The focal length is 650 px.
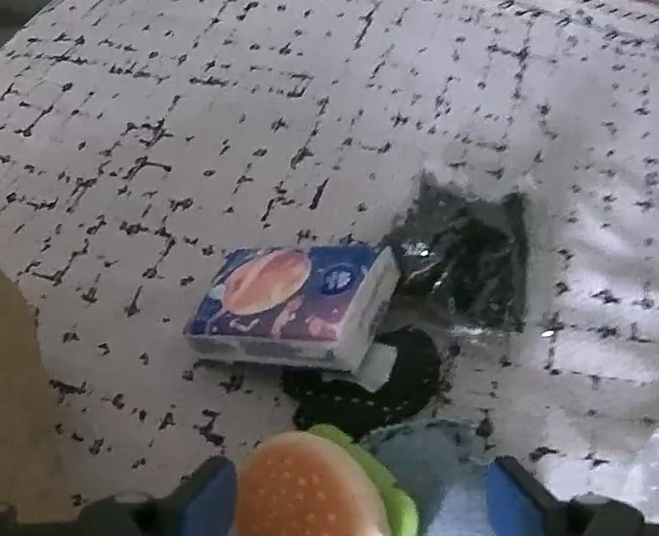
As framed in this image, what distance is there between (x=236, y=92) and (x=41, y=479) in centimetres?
24.5

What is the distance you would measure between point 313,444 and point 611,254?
177 millimetres

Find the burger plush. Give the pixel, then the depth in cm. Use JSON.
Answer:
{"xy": [320, 529], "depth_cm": 17.3}

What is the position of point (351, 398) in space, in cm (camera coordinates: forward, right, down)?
(22.9, 0.8, 4.7)

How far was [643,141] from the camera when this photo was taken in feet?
1.095

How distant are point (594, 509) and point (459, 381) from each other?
6.12 inches

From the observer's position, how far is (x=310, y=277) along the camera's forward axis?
0.239 metres

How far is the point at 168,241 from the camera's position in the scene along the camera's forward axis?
0.977 ft

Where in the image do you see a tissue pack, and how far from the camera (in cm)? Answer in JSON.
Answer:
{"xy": [299, 307], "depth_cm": 22.7}

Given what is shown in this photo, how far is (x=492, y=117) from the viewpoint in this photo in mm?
344

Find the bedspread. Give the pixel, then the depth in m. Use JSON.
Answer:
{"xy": [286, 86], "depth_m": 0.358}

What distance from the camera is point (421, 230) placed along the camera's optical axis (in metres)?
0.262

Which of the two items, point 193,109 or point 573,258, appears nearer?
point 573,258

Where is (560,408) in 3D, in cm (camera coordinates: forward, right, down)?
(23.1, 8.8, 5.3)

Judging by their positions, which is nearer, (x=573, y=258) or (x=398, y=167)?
(x=573, y=258)

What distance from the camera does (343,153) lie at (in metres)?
0.329

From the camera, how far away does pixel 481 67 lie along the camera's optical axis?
368 mm

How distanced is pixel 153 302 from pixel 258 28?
0.692ft

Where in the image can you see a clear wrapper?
[472,277]

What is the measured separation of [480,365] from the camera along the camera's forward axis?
0.251 meters

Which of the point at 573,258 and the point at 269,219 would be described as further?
the point at 269,219
